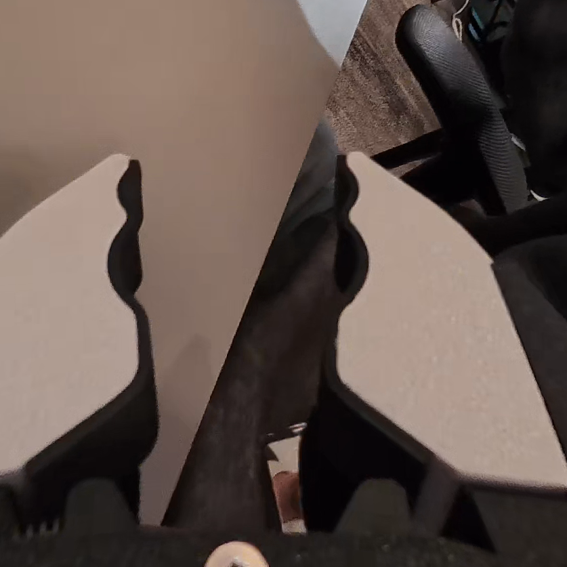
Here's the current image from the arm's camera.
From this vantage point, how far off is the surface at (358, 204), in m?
Close to 0.106 metres.
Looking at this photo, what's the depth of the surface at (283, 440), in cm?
The surface at (283, 440) sits about 28.8 centimetres away.
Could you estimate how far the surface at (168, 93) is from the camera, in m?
Depth: 0.203 metres.
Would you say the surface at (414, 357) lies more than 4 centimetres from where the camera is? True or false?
True
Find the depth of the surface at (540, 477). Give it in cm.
Close to 6.7 centimetres.
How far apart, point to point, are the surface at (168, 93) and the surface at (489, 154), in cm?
They're about 33.8 centimetres apart.
